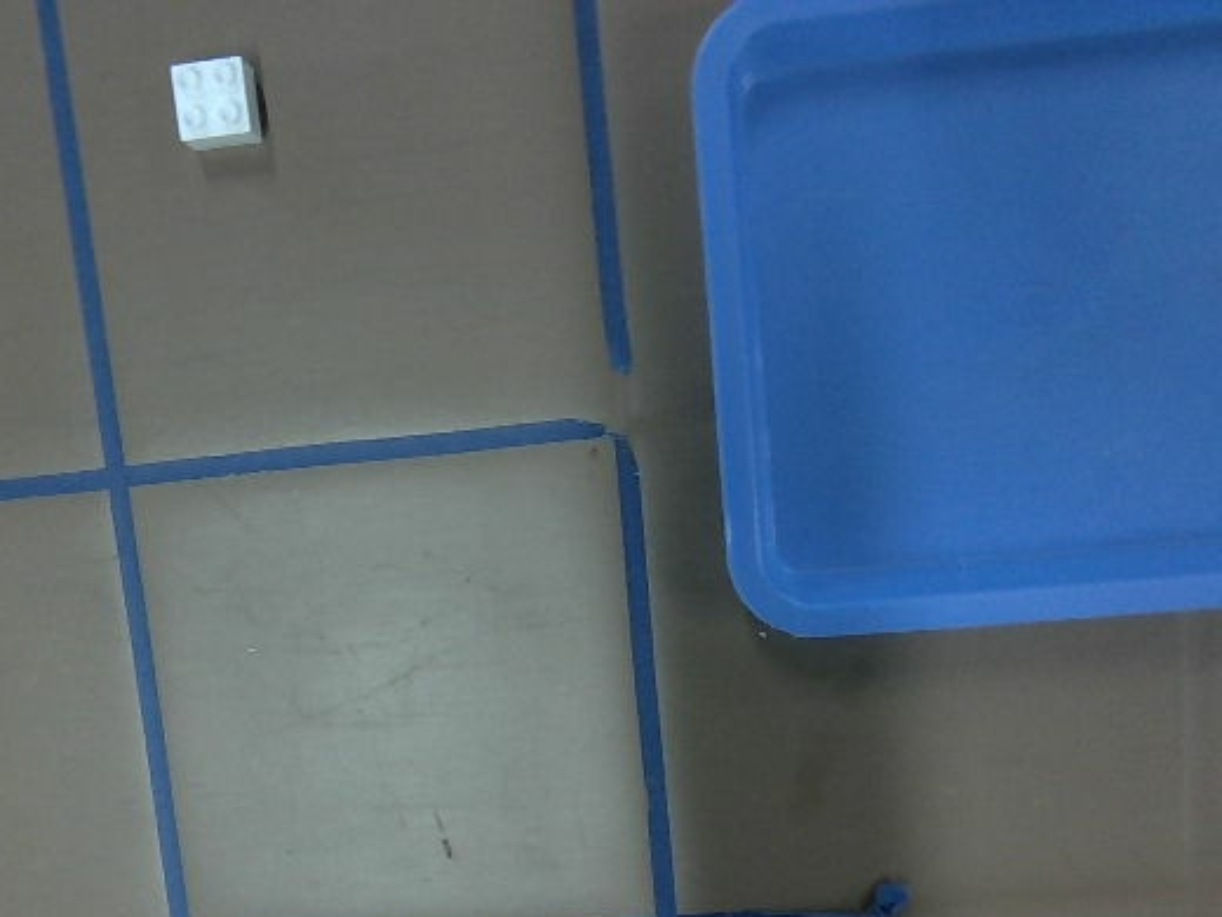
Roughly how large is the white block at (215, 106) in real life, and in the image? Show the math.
Physical span ≈ 3.7 cm
Endpoints: (210, 59), (221, 147)
Apparent span = sqrt((221 - 210)^2 + (147 - 59)^2) = 89 px
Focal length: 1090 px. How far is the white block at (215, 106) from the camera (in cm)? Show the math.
Distance = focal length * physical span / apparent span = 1090 * 3.7 / 89 = 45.3 cm
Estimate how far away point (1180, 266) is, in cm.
45.6
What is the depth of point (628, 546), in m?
0.502
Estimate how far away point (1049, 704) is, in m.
0.489
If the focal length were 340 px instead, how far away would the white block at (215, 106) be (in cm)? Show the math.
Distance = focal length * physical span / apparent span = 340 * 3.7 / 89 = 14.1 cm
